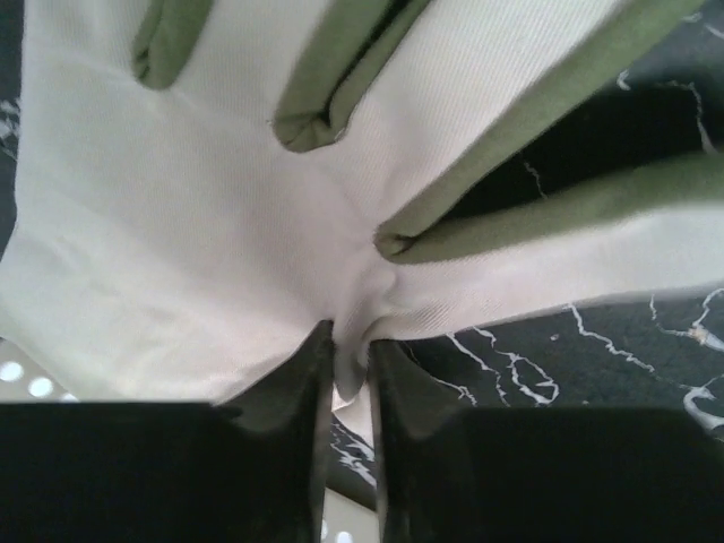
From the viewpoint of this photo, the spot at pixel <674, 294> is 112 mm away.
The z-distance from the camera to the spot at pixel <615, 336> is 125 mm.
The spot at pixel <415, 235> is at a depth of 104 mm.
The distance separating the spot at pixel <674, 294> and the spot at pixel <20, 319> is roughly 227 mm.
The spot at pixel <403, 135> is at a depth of 92 mm.
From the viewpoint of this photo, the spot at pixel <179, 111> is 112 mm away.
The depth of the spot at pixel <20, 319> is 178 mm.
